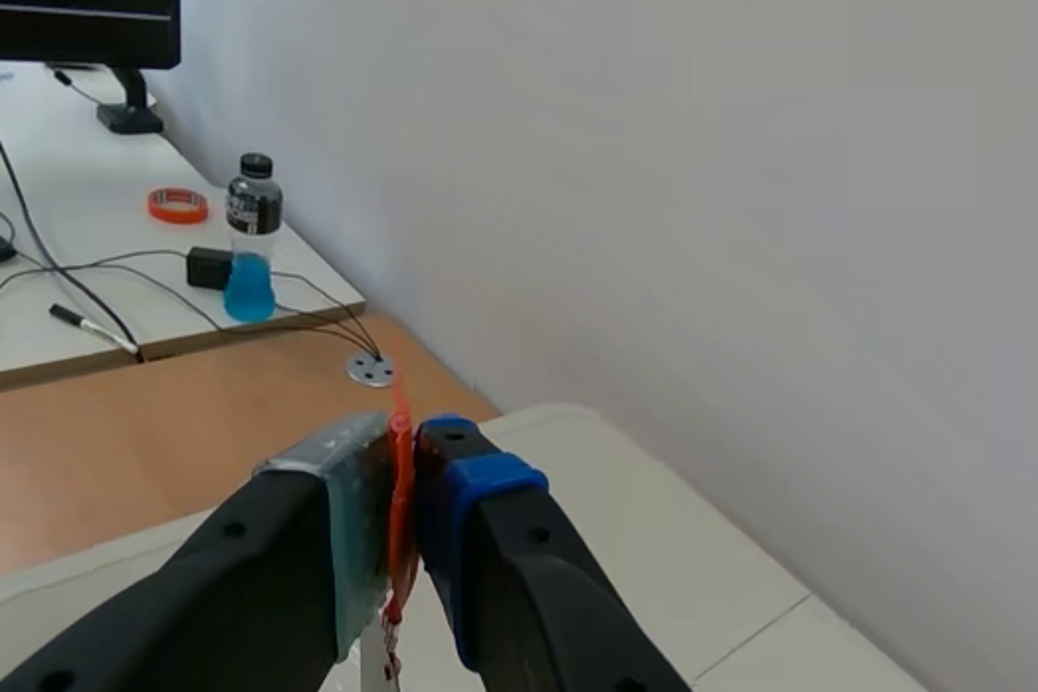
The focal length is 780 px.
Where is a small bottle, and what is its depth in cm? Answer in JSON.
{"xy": [256, 201], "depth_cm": 97.6}
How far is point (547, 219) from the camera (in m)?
0.89
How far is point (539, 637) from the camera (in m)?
0.07
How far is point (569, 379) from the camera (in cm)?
93.7
